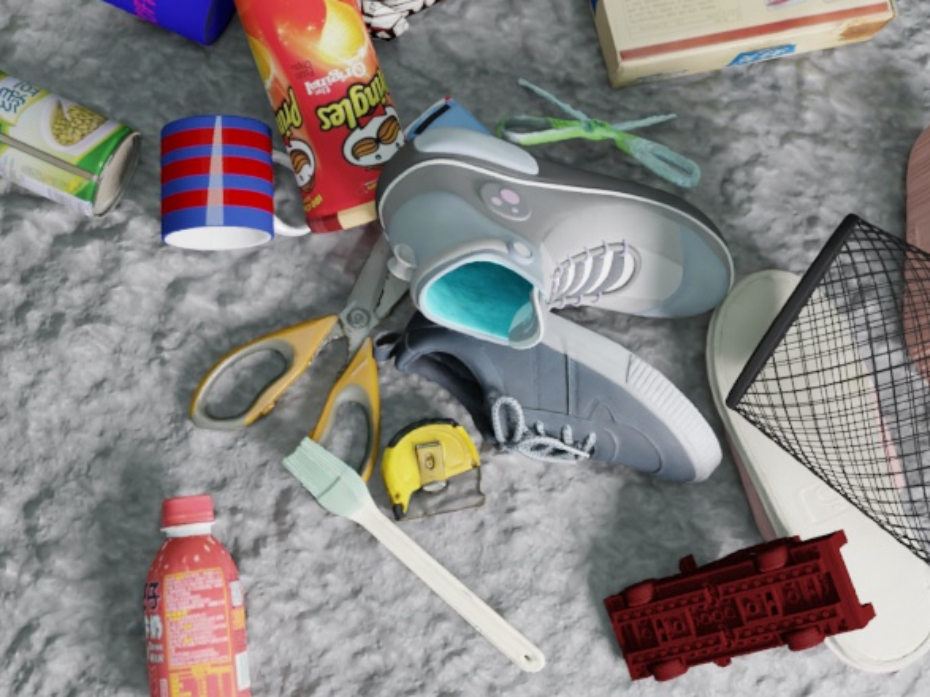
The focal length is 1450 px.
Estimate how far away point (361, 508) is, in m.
0.94
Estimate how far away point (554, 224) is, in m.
0.86
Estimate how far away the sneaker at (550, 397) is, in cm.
95.6
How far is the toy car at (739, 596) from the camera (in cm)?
92.4
